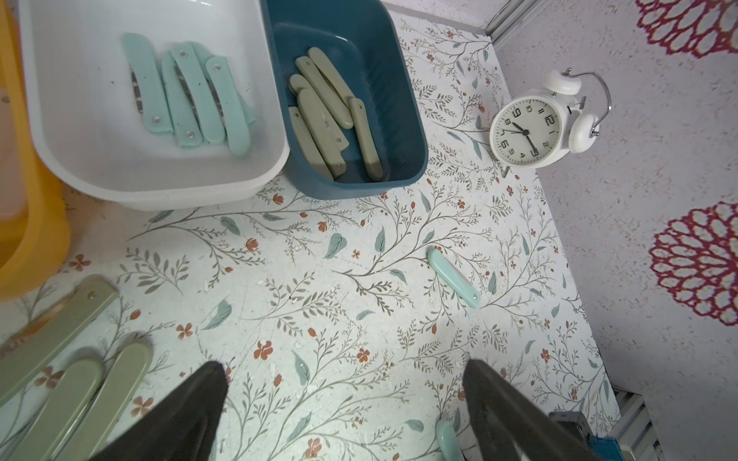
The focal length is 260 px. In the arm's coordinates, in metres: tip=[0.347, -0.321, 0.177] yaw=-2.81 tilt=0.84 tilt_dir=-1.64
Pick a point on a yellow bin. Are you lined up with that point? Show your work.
Yellow bin: at (47, 234)
Going straight down, the gripper lands at: (280, 336)
Error right in the picture ≈ -0.161 m
Error up in the picture ≈ 0.067 m
Picture right, in the arm's axes = (cos(yaw), sin(yaw)) = (cos(-2.81), sin(-2.81)) = (-0.946, -0.326)
Picture up, in the arm's axes = (-sin(yaw), cos(yaw)) = (0.326, -0.946)
Move = error right * picture right + error up * picture up = -0.161 * (-0.946, -0.326) + 0.067 * (0.326, -0.946) = (0.174, -0.011) m
Goal = tip + move = (0.347, -0.321) + (0.174, -0.011) = (0.521, -0.332) m
Length of the move = sqrt(0.174^2 + (-0.011)^2) = 0.174 m
Lined up (within 0.02 m)? 0.174 >= 0.02, so no
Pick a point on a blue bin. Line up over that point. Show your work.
Blue bin: at (349, 27)
Going straight down, the gripper lands at: (280, 336)
Error right in the picture ≈ 0.058 m
Error up in the picture ≈ 0.353 m
Picture right, in the arm's axes = (cos(yaw), sin(yaw)) = (cos(-2.81), sin(-2.81)) = (-0.946, -0.326)
Picture up, in the arm's axes = (-sin(yaw), cos(yaw)) = (0.326, -0.946)
Move = error right * picture right + error up * picture up = 0.058 * (-0.946, -0.326) + 0.353 * (0.326, -0.946) = (0.060, -0.353) m
Goal = tip + move = (0.347, -0.321) + (0.060, -0.353) = (0.407, -0.674) m
Length of the move = sqrt(0.060^2 + (-0.353)^2) = 0.358 m
Lined up to begin with (within 0.02 m)? 0.358 >= 0.02, so no
